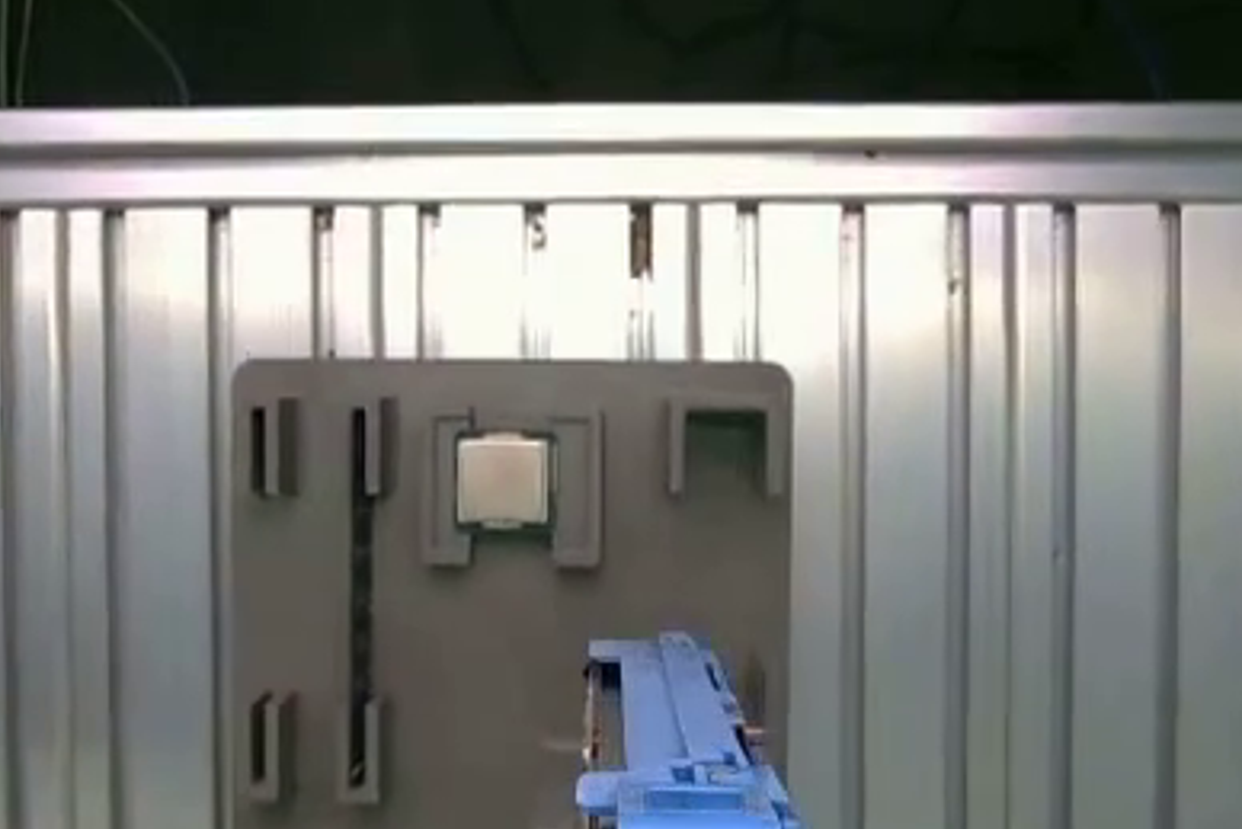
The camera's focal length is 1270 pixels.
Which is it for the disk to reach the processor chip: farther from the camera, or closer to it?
Farther
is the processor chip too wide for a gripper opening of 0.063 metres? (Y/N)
N
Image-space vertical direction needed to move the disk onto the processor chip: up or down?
Up
